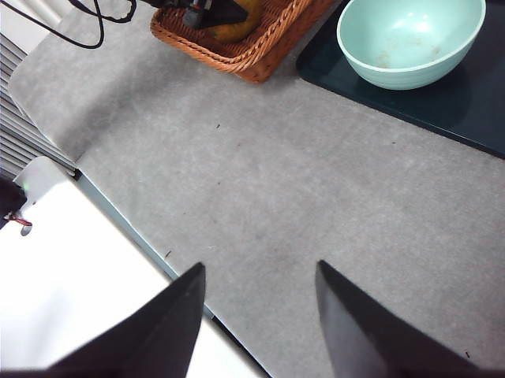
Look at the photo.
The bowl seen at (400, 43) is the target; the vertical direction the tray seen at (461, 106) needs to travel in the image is up.
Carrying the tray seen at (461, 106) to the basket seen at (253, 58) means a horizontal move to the left in the frame.
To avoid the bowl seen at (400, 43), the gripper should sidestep left.
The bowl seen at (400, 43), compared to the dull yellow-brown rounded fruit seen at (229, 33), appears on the right side in the image.
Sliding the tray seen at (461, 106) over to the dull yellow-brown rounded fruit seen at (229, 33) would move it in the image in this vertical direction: up.
